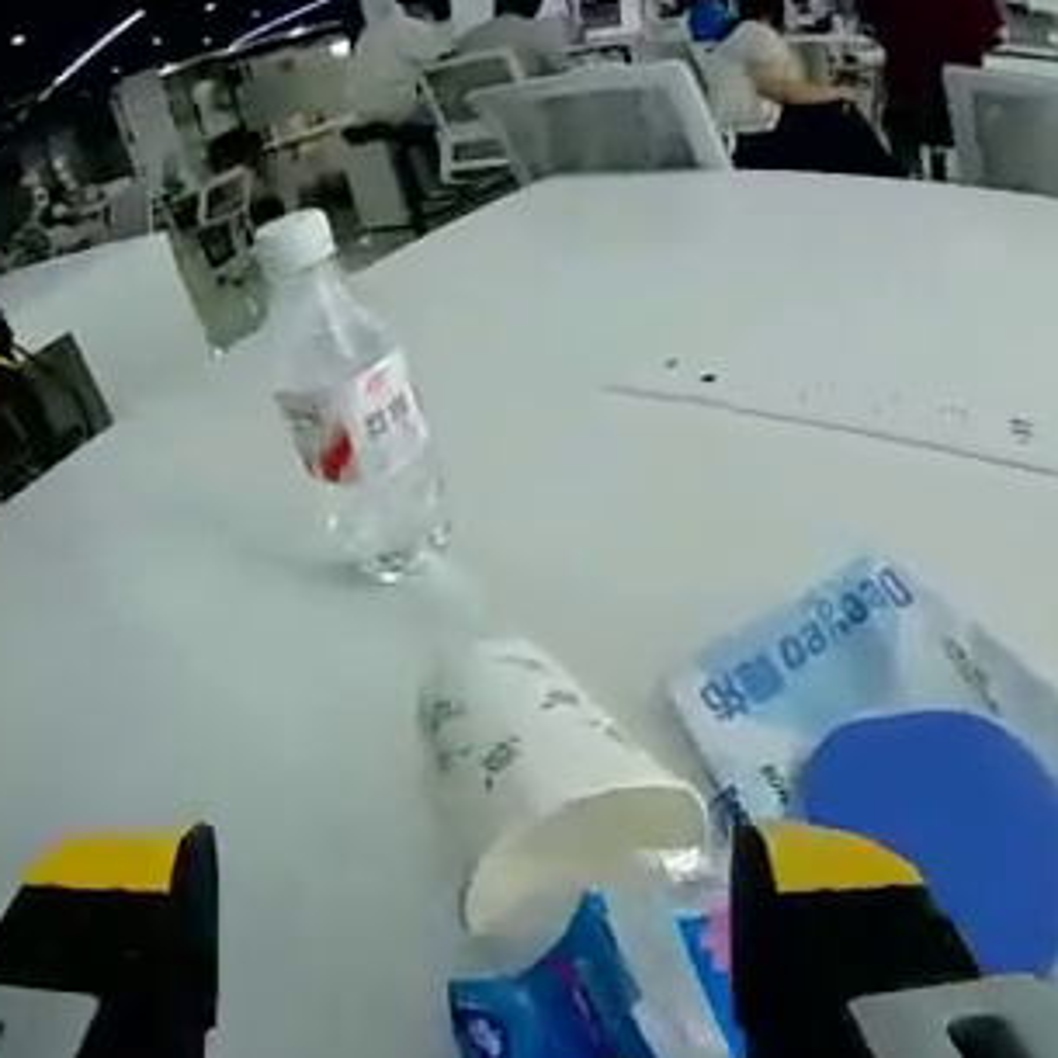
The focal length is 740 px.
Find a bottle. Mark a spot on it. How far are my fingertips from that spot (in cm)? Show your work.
Where the fingertips would meet: pixel (515, 809), depth ≈ 12.8 cm
Bottle: pixel (345, 390), depth ≈ 30.6 cm
Forward = object depth - fingertip depth = 30.6 - 12.8 = 17.8 cm
Right of the fingertips ≈ -5.8 cm
Down from the fingertips ≈ -10.6 cm
Total distance = √(forward² + right² + down²) = √(17.8² + (-5.8)² + (-10.6)²) = 21.5 cm
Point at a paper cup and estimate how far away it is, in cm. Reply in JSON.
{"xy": [546, 789], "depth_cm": 17.6}
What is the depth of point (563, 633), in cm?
31.9
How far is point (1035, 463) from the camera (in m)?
0.311
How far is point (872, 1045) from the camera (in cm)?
4.6
